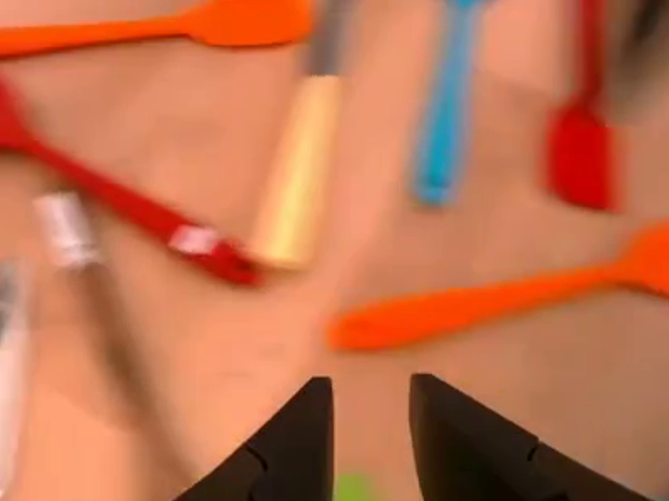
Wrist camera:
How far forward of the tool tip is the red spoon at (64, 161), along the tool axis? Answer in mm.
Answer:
Roughly 161 mm.
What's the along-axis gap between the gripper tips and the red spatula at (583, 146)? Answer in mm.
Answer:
188 mm along the approach axis.
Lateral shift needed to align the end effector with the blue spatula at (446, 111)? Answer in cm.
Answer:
My estimate is 5.6 cm right.
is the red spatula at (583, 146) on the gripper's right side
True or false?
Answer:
true
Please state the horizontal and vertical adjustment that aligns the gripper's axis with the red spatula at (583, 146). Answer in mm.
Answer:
Move the gripper 125 mm right and 35 mm up.
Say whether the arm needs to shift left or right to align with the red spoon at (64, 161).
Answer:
Going by the photo, left.
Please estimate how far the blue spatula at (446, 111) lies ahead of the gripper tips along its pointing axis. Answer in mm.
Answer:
About 199 mm, forward only.
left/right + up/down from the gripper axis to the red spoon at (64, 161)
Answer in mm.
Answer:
Aligning the claw with the red spoon at (64, 161) in the gripper's own frame takes 129 mm left and 30 mm up.
